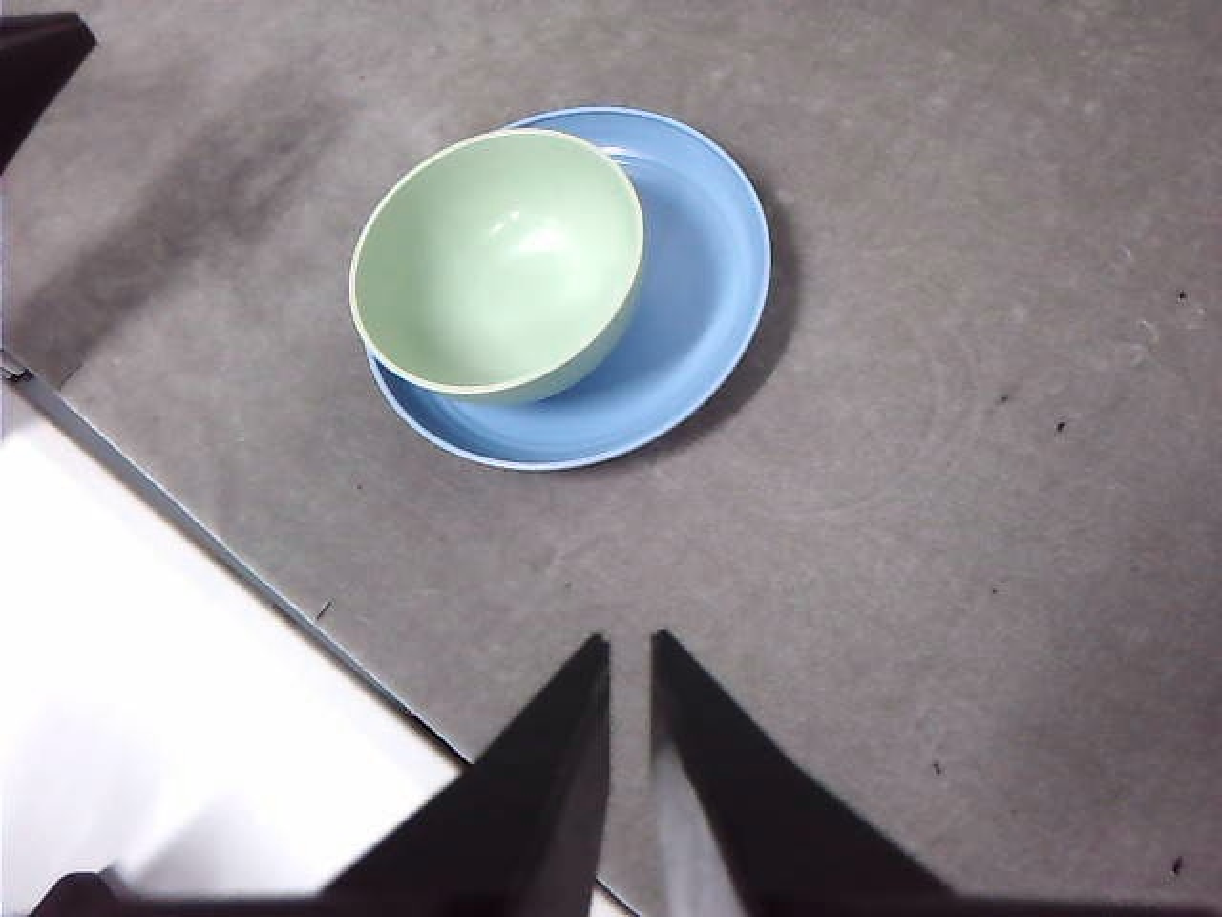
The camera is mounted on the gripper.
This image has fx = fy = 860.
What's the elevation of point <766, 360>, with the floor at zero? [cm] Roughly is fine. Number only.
0
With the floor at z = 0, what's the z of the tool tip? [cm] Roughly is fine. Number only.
23
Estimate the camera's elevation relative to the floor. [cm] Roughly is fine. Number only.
36
